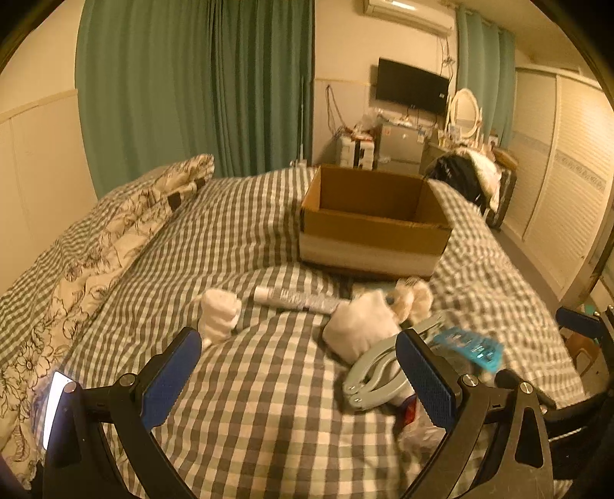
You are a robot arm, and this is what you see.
Need to know the nearer one: pixel 330,225 or pixel 297,352.

pixel 297,352

Judging by depth only, is pixel 286,214 nearer to the viewer than pixel 235,310? Reply YES or NO.

NO

Less than 360 centimetres between the lens and pixel 363,78? Reply YES or NO.

YES

Pixel 281,155 — depth?

212.8 centimetres

Please give distance of pixel 363,78 from pixel 281,155.

111.2 centimetres

What distance is pixel 338,437 from the camera at?

13.4 centimetres

how far is it pixel 338,437 to pixel 235,310

15.7 centimetres

